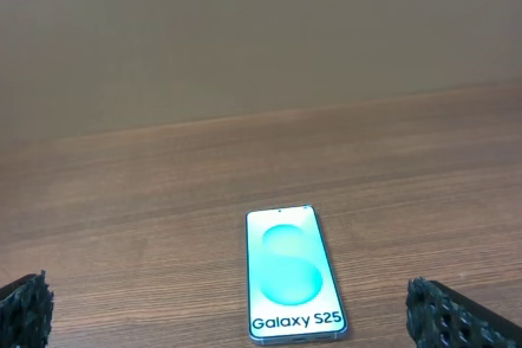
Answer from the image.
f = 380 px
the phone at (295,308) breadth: 6.9 cm
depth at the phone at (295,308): 28.6 cm
